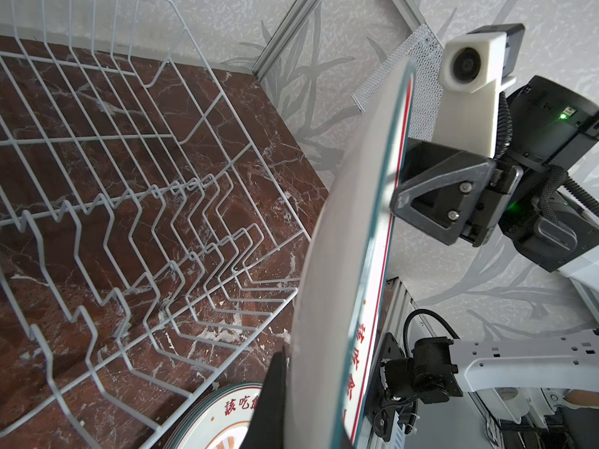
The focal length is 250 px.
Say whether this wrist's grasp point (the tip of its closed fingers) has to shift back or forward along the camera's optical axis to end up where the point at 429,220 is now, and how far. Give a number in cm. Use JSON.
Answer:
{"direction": "forward", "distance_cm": 9.5}

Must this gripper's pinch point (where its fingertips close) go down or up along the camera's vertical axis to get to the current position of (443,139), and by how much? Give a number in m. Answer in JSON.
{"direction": "up", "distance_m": 0.118}

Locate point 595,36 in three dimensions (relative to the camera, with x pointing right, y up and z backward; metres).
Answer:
(0.532, 0.316, -0.453)

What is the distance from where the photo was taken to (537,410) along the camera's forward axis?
1049mm

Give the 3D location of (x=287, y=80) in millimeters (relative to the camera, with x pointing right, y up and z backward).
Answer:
(-35, 403, -751)

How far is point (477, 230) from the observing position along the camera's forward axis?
0.206 meters

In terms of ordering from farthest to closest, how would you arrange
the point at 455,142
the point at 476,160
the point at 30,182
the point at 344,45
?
the point at 344,45 > the point at 30,182 > the point at 455,142 > the point at 476,160

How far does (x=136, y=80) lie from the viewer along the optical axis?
1.384 ft

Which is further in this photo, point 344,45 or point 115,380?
point 344,45

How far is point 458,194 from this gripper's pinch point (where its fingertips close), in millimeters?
171

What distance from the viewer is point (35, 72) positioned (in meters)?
0.317

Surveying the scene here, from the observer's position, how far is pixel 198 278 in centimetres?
34.7

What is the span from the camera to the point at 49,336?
0.761ft

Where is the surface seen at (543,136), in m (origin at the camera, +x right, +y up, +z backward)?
(0.212, 0.072, -0.219)

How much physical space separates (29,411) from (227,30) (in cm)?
68.4

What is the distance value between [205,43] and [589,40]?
756mm

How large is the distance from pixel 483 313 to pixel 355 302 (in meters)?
0.836

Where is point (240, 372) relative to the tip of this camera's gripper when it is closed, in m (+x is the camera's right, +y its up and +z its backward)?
(-0.077, -0.134, -0.243)

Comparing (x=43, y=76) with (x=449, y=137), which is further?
(x=43, y=76)

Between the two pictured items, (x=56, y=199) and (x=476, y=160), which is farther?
(x=56, y=199)

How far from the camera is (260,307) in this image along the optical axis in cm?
40.2

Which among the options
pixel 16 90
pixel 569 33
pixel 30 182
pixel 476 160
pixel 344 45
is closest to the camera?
pixel 476 160

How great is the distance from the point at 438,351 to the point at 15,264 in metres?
0.583

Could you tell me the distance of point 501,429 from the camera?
0.831m

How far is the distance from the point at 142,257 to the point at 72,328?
0.093 meters

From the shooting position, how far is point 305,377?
66 millimetres

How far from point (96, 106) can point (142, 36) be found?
20.8 cm
